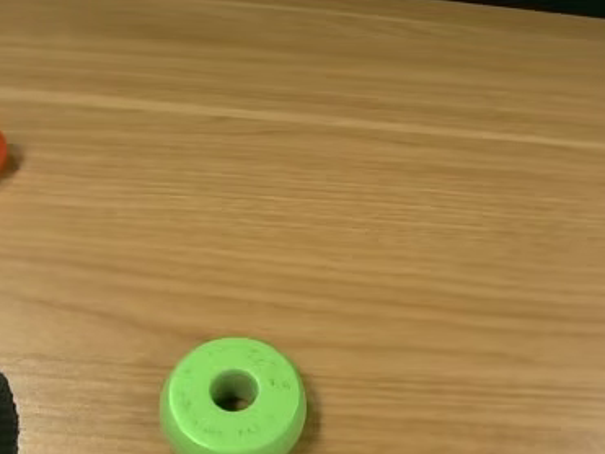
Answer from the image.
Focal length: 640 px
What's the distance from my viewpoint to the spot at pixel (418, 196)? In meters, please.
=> 0.363m
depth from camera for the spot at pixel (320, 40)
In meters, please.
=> 0.499m
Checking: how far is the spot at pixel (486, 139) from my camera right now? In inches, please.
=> 16.4in
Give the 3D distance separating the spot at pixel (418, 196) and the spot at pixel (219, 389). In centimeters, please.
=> 17.4cm
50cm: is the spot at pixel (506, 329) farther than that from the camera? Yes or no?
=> No
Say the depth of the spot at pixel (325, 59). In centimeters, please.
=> 47.6cm
